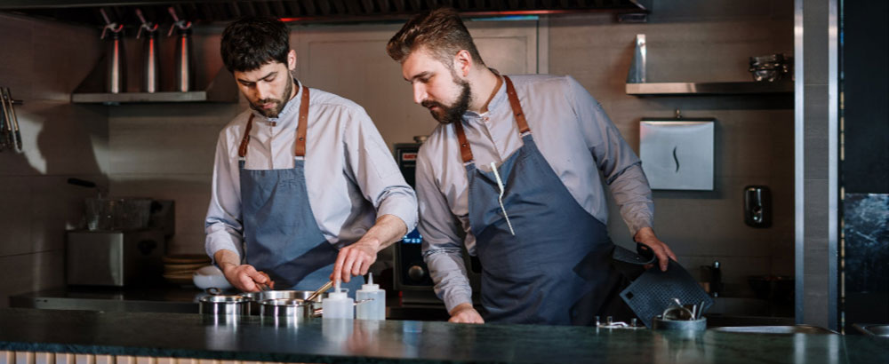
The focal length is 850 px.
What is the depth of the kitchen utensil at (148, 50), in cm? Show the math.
Endpoints: (141, 11), (145, 92)
Real span ≈ 38.0 cm
Span in the image = √((145 - 141)² + (92 - 11)²) = 81 px
Depth = focal length · real span / span in the image = 850 · 38.0 / 81 = 398.8 cm
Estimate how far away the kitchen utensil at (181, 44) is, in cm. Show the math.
Endpoints: (175, 8), (177, 90)
Real span ≈ 38.2 cm
Span in the image = √((177 - 175)² + (90 - 8)²) = 82 px
Depth = focal length · real span / span in the image = 850 · 38.2 / 82 = 396.0 cm
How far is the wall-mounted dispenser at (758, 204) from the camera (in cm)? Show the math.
Endpoints: (758, 185), (758, 228)
Real span ≈ 18.7 cm
Span in the image = 228 - 185 = 43 px
Depth = focal length · real span / span in the image = 850 · 18.7 / 43 = 369.7 cm
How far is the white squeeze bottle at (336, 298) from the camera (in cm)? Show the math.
Endpoints: (338, 279), (338, 319)
Real span ≈ 8.3 cm
Span in the image = 319 - 279 = 40 px
Depth = focal length · real span / span in the image = 850 · 8.3 / 40 = 176.4 cm
